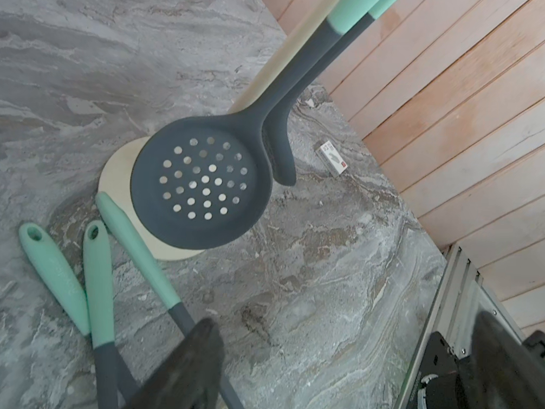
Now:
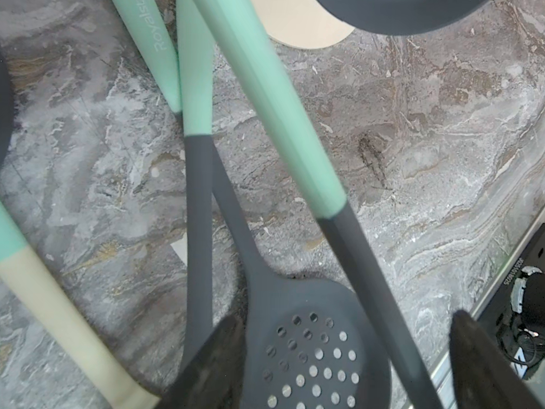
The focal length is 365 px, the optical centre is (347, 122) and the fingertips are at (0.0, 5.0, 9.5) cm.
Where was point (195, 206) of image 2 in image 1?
[104, 406]
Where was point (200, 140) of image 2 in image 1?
[106, 349]
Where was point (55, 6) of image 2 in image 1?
out of view
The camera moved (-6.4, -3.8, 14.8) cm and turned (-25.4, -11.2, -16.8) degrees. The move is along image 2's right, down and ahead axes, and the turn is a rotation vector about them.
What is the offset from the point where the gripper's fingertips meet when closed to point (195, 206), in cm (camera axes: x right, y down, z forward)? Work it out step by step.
In image 1: (104, 406)
Lens distortion: small, but non-square pixels can throw off triangulation
Depth by eye: about 20.5 cm
Right of the camera: about -8.6 cm
Down from the camera: about 4.4 cm
From the fingertips = (right, down, depth) - fingertips = (-8.6, 4.4, 20.5) - (0.0, 5.0, 9.5) = (-8.6, -0.6, 11.0) cm
Between the fingers? no
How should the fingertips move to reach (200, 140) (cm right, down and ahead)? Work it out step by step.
In image 1: (106, 349)
Lens distortion: small, but non-square pixels can throw off triangulation
Depth by eye: about 21.2 cm
Right of the camera: about -8.6 cm
Down from the camera: about 0.9 cm
From the fingertips = (right, down, depth) - fingertips = (-8.6, 0.9, 21.2) - (0.0, 5.0, 9.5) = (-8.6, -4.1, 11.7) cm
Between the fingers? no
